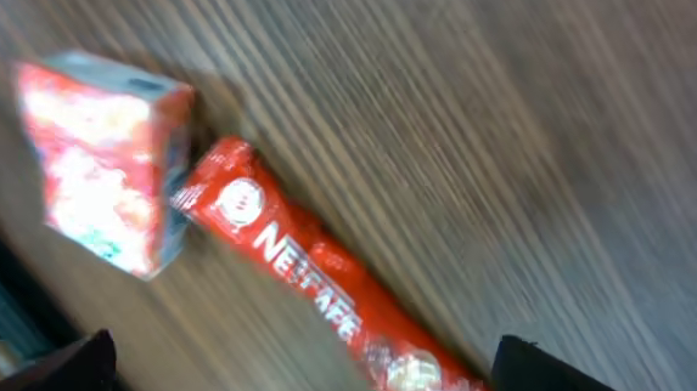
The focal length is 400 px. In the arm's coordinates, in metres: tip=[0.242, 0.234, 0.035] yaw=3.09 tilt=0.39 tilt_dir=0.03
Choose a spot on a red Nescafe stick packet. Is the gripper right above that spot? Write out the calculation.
Red Nescafe stick packet: at (320, 296)
Going straight down, the gripper lands at: (360, 250)
Error right in the image ≈ -0.009 m
Error up in the image ≈ -0.014 m
Image right, in the arm's axes = (cos(yaw), sin(yaw)) = (cos(3.09), sin(3.09)) = (-0.999, 0.052)
Image up, in the arm's axes = (-sin(yaw), cos(yaw)) = (-0.052, -0.999)
Move = error right * image right + error up * image up = -0.009 * (-0.999, 0.052) + (-0.014) * (-0.052, -0.999) = (0.010, 0.014) m
New position = tip + move = (0.242, 0.234) + (0.010, 0.014) = (0.252, 0.248) m
Length of the move = sqrt(0.010^2 + 0.014^2) = 0.017 m
Lined up (within 0.02 m)? 0.017 < 0.02, so yes
